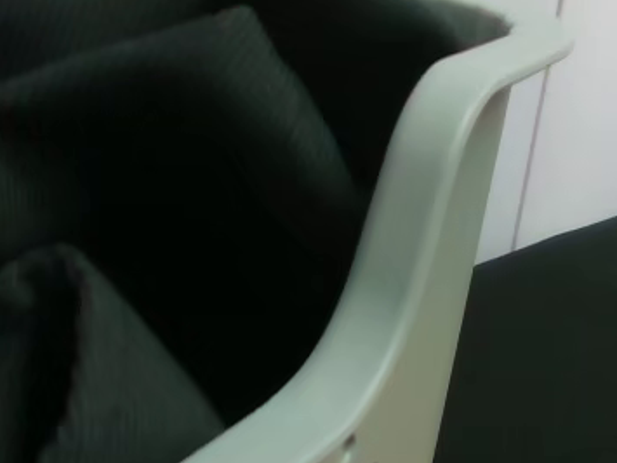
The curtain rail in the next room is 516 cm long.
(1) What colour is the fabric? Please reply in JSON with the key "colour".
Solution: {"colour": "black"}
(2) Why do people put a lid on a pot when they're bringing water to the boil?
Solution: A lid keeps the heat in, so the water boils sooner.
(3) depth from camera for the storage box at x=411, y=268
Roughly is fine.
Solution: roughly 134 mm
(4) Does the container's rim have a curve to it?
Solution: Yes, the rim dips down in a smooth curve.
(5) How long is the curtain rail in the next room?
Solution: 516 cm
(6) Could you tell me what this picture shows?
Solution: It is a close-up of a pale plastic container with a curved rim, with dark ribbed fabric inside it.
